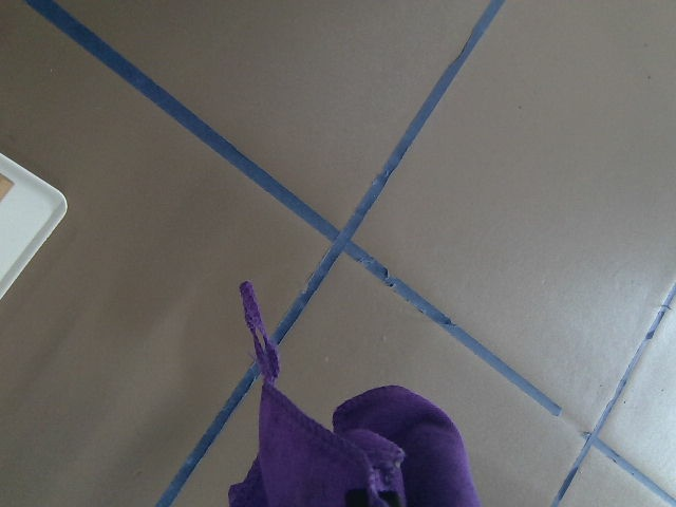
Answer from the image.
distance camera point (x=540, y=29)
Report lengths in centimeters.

41.7 centimeters.

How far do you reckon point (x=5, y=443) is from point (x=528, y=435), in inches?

17.7 inches.

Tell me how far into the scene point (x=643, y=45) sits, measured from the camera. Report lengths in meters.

0.480 meters.

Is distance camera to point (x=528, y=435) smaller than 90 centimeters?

Yes.

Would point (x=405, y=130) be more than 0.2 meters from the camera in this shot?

Yes.

